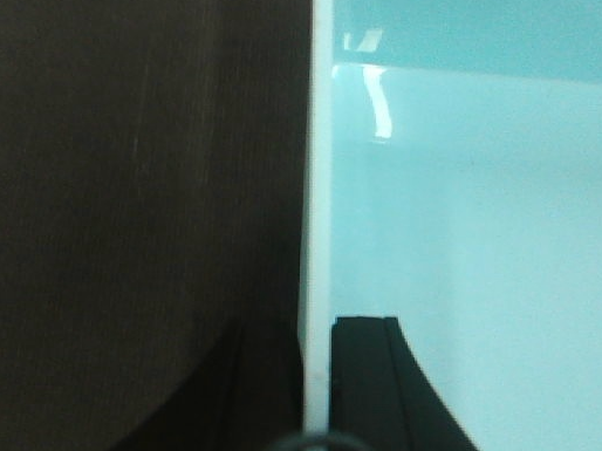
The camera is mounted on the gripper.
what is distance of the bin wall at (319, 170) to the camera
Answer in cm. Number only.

11.0

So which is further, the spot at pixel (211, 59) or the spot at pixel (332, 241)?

spot at pixel (211, 59)

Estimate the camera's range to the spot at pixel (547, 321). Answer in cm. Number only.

20.7

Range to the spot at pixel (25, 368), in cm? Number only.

23.6

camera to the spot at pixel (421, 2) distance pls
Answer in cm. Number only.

20.4

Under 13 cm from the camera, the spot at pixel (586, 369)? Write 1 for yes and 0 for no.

0

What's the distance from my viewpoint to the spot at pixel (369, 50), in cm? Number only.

22.2

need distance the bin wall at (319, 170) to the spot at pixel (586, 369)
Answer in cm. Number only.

14.7

